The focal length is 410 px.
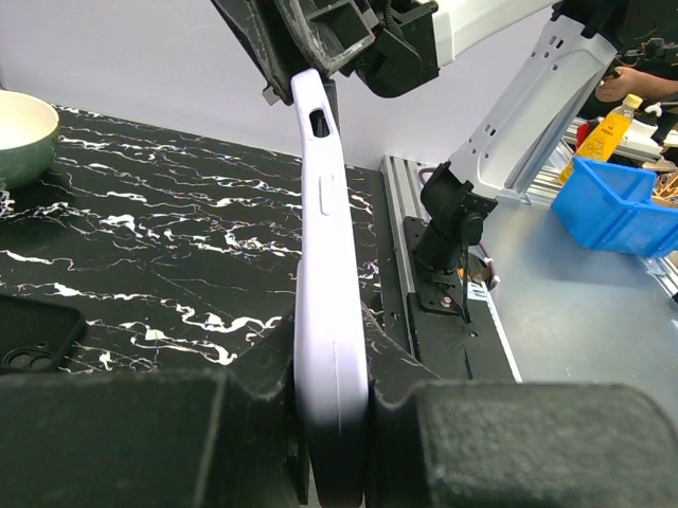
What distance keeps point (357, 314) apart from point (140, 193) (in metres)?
0.58

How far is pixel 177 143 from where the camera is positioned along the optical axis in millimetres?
691

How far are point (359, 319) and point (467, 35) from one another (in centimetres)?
34.6

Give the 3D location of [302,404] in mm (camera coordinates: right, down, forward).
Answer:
(-7, 27, 74)

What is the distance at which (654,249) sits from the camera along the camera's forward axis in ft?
2.61

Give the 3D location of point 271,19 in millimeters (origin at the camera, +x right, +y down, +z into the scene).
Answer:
(-31, -108, 185)

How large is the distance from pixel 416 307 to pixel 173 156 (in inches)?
17.77

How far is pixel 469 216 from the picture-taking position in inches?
19.91

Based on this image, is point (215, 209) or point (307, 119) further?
point (215, 209)

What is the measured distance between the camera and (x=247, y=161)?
2.310 feet

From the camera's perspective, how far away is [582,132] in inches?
42.41

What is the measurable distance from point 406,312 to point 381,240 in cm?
14.1

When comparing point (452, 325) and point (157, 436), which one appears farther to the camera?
point (452, 325)

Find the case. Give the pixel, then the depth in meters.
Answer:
(323,243), 0.093 meters

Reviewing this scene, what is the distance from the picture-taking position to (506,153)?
474mm

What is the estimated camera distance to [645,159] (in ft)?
4.19

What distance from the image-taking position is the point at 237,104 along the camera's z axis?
0.76 metres
